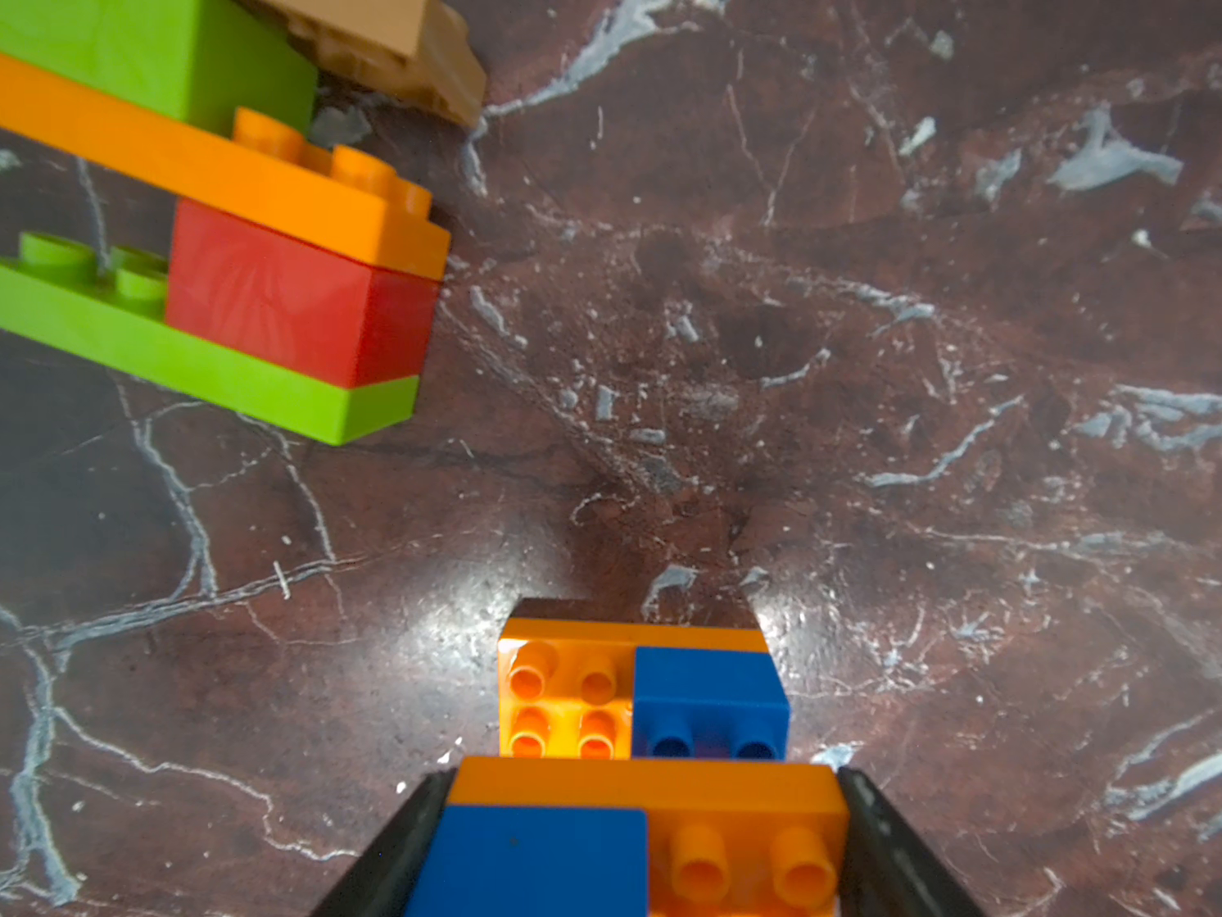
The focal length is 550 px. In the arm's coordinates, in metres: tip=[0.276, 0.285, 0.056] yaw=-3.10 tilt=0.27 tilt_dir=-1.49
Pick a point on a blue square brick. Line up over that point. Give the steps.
Blue square brick: pixel (525, 875)
Going straight down, the gripper lands at: (644, 798)
Gap right in the picture ≈ -0.016 m
Gap up in the picture ≈ 0.006 m, ignoring height (the point only appears below the landing spot because of the viewpoint)
Picture right, in the arm's axes = (cos(yaw), sin(yaw)) = (cos(-3.10), sin(-3.10)) = (-0.999, -0.042)
Picture up, in the arm's axes = (-sin(yaw), cos(yaw)) = (0.042, -0.999)
Move = gap right × picture right + gap up × picture up = -0.016 × (-0.999, -0.042) + 0.006 × (0.042, -0.999) = (0.016, -0.005) m
Target = tip + move = (0.276, 0.285) + (0.016, -0.005) = (0.292, 0.280) m
Distance to move = √(0.016² + (-0.005)²) = 0.017 m
Lined up to begin with (within 0.02 m)? 0.017 < 0.02, so yes
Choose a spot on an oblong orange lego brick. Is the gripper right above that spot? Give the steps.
Oblong orange lego brick: pixel (334, 199)
Going straight down, the gripper lands at: (644, 798)
Gap right in the picture ≈ -0.049 m
Gap up in the picture ≈ 0.091 m
Picture right, in the arm's axes = (cos(yaw), sin(yaw)) = (cos(-3.10), sin(-3.10)) = (-0.999, -0.042)
Picture up, in the arm's axes = (-sin(yaw), cos(yaw)) = (0.042, -0.999)
Move = gap right × picture right + gap up × picture up = -0.049 × (-0.999, -0.042) + 0.091 × (0.042, -0.999) = (0.053, -0.089) m
Target = tip + move = (0.276, 0.285) + (0.053, -0.089) = (0.329, 0.196) m
Distance to move = √(0.053² + (-0.089)²) = 0.104 m
Lined up (within 0.02 m)? 0.104 ≥ 0.02, so no
